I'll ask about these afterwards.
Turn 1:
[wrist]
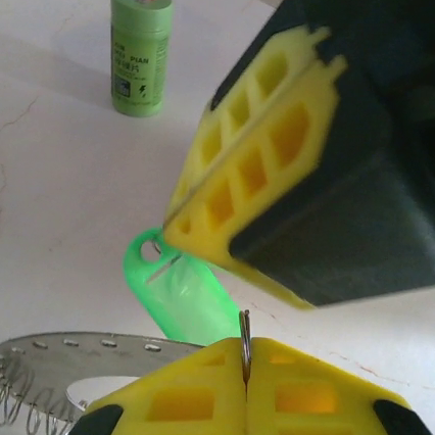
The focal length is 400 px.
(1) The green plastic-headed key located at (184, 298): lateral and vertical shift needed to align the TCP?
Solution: Left 1.8 cm; up 0.1 cm.
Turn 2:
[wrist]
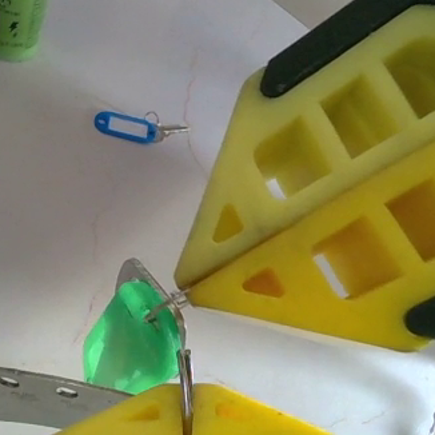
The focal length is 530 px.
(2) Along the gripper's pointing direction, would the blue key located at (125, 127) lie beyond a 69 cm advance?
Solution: No.
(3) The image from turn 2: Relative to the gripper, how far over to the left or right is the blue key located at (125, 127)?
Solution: Left 4.6 cm.
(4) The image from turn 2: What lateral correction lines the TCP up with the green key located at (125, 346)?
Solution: Left 1.5 cm.
